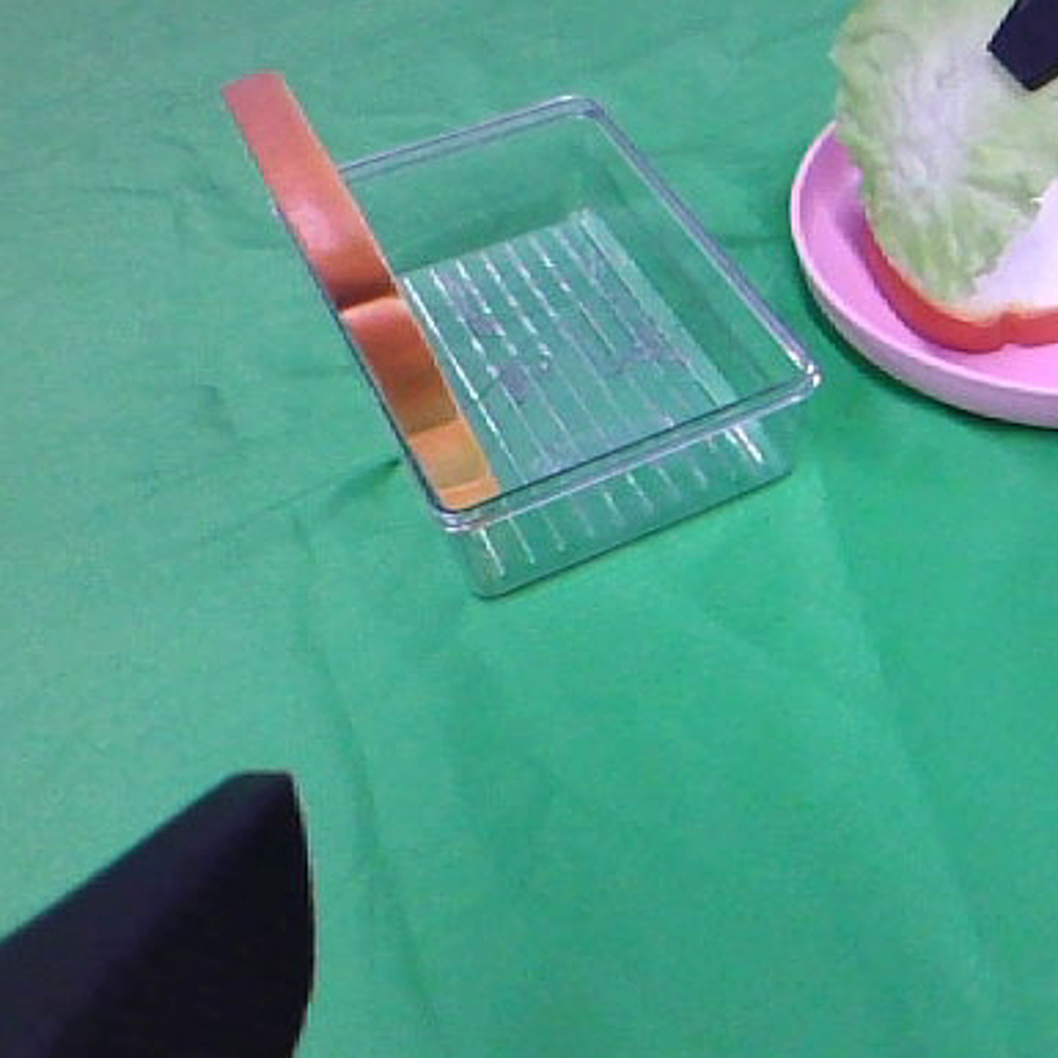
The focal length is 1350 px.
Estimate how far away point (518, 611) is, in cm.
43.9
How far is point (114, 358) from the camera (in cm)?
52.3
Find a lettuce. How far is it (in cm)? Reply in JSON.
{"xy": [960, 149], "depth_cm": 46.2}
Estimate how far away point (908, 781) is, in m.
0.40
